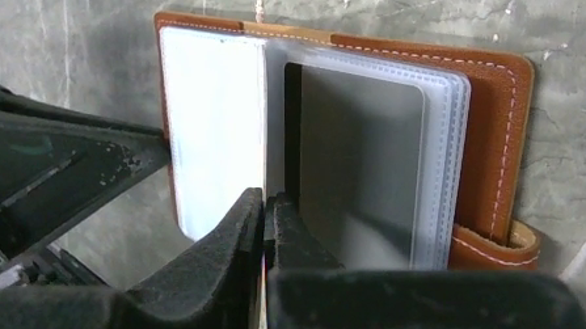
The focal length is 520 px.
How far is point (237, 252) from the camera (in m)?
0.098
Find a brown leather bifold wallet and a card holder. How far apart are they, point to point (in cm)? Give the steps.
Brown leather bifold wallet: pixel (239, 79), depth ~ 17.9 cm
Card holder: pixel (489, 241), depth ~ 13.3 cm
Offset across the image ~ 8.4 cm
Depth offset = 17.9 - 13.3 = 4.6 cm
Total distance = sqrt(offset across the image**2 + depth offset**2) = sqrt(8.4**2 + 4.6**2) = 9.6 cm
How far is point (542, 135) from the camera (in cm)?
12.2
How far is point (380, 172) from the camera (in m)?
0.149
